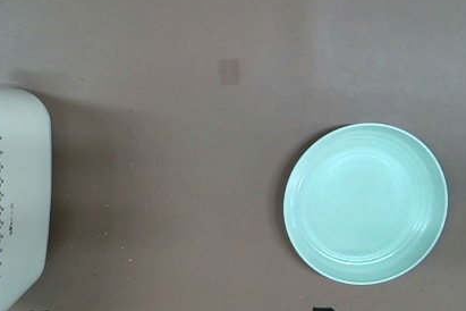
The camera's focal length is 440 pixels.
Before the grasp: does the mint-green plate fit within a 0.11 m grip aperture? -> No
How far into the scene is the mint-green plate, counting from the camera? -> ~0.541 m
